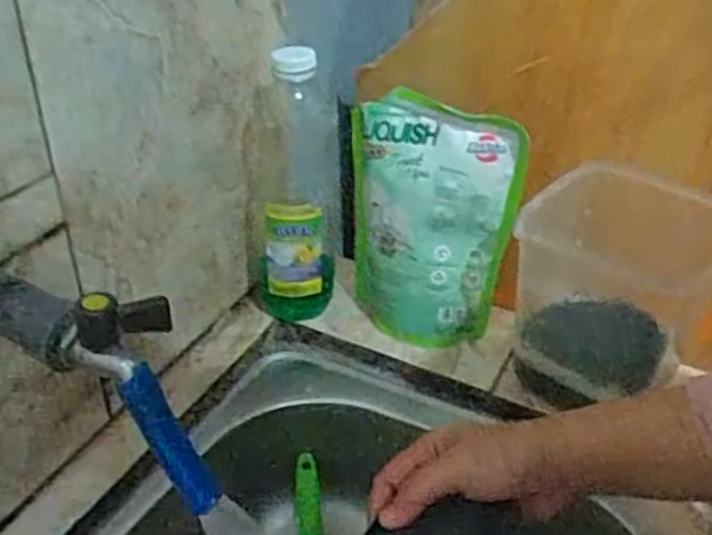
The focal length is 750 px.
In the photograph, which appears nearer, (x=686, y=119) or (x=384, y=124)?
(x=384, y=124)

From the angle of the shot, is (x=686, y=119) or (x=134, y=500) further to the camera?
(x=686, y=119)

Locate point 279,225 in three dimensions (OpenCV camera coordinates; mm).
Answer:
(-60, -33, 590)

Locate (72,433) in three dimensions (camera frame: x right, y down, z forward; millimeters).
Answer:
(-193, 113, 508)

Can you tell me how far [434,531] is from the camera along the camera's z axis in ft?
1.43

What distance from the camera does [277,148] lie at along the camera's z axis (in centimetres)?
62.2

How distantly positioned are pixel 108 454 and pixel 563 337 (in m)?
0.34

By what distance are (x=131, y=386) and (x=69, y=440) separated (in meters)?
0.20

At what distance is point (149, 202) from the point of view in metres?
0.52

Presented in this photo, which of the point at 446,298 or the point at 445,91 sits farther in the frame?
the point at 445,91

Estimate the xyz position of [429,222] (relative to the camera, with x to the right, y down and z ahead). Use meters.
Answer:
(0.056, -0.034, 0.573)

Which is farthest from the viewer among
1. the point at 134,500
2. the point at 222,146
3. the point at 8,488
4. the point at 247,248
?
the point at 247,248

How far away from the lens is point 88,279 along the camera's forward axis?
19.28 inches

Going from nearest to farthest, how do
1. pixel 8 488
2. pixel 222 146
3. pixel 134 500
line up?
pixel 8 488
pixel 134 500
pixel 222 146

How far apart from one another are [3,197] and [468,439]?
11.51 inches

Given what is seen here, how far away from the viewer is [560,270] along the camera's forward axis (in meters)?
0.61

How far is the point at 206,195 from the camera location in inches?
22.68

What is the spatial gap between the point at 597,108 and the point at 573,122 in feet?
0.08

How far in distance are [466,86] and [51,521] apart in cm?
50.1

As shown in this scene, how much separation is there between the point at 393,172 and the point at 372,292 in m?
0.12

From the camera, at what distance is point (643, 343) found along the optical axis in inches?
21.27

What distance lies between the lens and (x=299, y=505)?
24.84 inches

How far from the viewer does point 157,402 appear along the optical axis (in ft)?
1.15
